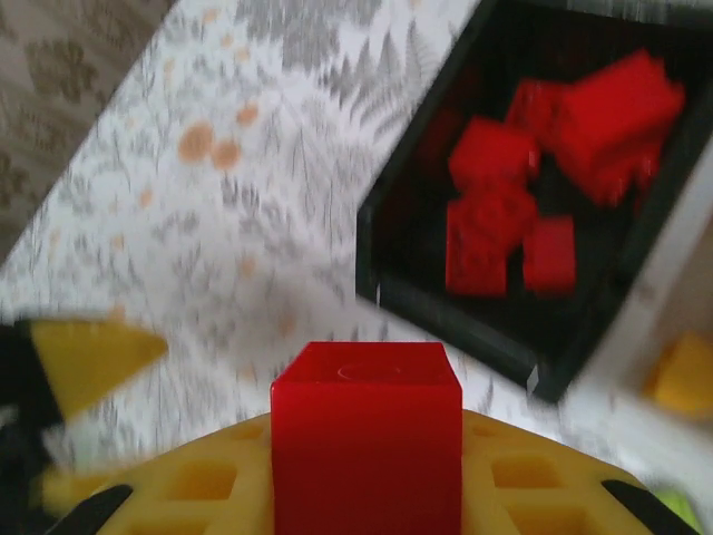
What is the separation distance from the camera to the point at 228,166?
361 millimetres

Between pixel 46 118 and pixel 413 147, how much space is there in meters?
0.47

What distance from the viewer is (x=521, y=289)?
0.25m

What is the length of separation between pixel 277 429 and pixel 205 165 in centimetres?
34.7

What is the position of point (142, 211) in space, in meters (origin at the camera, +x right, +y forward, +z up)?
(-0.195, 0.386, 0.050)

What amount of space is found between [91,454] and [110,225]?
0.20 metres

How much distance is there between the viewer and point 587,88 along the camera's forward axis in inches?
7.86

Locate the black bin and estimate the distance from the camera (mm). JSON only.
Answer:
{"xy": [447, 305], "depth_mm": 220}

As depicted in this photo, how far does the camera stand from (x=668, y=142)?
19.7 centimetres

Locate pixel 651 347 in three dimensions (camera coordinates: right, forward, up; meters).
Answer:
(0.133, 0.196, -0.036)

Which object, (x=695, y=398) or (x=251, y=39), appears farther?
(x=251, y=39)

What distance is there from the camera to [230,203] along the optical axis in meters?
0.35

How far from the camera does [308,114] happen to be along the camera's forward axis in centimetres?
34.4

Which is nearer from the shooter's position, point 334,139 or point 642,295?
point 642,295

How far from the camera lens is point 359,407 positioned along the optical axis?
2.52 inches

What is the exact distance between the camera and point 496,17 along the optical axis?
0.719 ft

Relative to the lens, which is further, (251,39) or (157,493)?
(251,39)

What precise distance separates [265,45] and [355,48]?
93mm
